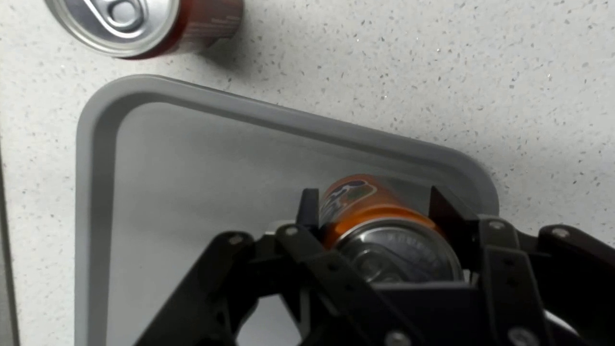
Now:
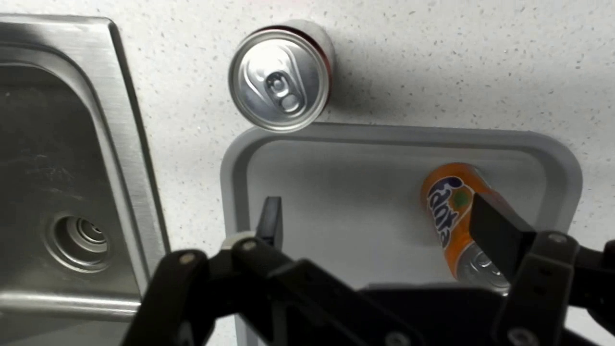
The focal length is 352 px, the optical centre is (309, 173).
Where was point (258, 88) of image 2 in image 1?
out of view
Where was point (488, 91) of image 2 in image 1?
[414, 93]
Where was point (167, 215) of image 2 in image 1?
[8, 174]
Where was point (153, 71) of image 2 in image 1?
out of view
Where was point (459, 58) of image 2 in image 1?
[387, 47]
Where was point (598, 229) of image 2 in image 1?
hidden
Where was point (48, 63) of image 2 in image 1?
out of view
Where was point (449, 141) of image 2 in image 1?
[362, 143]
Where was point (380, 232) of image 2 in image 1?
hidden
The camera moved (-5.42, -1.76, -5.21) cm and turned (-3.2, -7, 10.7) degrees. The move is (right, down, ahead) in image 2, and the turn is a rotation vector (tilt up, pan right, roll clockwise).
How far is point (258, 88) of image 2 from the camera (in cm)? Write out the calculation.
In image 1: out of view, so can't triangulate
Depth by eye ≈ 19.2 cm
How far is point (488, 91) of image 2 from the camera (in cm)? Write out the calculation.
In image 1: (414, 93)
Lens distortion: small
Corrected for the turn = (414, 93) rotated by (3.2, 7, -10.7) degrees = (445, 45)
Disparity in y = 45 - 91 = -46 px
Pixels from centre = 45 - 173 = -128 px
Depth = (focal length · move down - pixels from centre · move ahead) / disparity = (352 · (-1.76) - (-128) · (-5.21)) / (-46) = (-619.52 - 666.88) / (-46) = -1286.4 / (-46) = 28.0 cm
